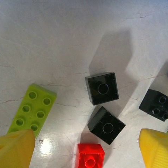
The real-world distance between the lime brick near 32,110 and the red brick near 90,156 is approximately 89 mm.
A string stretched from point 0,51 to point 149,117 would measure 209 mm.
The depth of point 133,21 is 172 mm.
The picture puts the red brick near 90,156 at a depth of 166 mm.
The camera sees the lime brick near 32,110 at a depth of 148 mm.
